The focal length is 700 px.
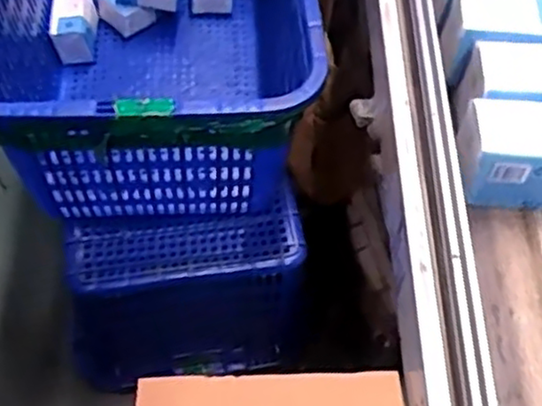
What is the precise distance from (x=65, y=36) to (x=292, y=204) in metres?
0.530

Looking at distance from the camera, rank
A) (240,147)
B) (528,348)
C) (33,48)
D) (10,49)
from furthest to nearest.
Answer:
(33,48)
(10,49)
(240,147)
(528,348)

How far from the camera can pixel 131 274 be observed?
116.6 cm

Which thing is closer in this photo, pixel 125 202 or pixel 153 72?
pixel 125 202

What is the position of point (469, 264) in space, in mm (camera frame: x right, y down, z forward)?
(164, 50, 593)

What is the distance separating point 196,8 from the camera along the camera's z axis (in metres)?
1.427

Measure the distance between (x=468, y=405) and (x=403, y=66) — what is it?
36.6 centimetres

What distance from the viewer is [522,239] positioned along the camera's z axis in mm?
649

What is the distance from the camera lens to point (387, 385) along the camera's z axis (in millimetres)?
645

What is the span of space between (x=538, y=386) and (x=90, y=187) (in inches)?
28.91

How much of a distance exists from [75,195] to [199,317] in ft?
1.248

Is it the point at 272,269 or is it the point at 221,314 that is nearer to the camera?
the point at 272,269

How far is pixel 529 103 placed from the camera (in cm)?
62.8

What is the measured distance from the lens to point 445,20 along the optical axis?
0.724 m

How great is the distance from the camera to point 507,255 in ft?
2.099

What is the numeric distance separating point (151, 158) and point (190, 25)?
49.9cm

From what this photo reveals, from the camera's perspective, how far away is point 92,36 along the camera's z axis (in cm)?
131.4

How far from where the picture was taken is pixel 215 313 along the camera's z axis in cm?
136.1

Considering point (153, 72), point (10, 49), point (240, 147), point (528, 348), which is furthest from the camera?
point (153, 72)

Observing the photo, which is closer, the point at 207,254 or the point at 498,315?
the point at 498,315

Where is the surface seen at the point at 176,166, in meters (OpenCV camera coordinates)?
(-0.141, -0.055, 1.048)

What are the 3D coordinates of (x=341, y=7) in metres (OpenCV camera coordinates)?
(0.108, -0.300, 1.064)

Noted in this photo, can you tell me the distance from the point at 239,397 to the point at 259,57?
2.885ft
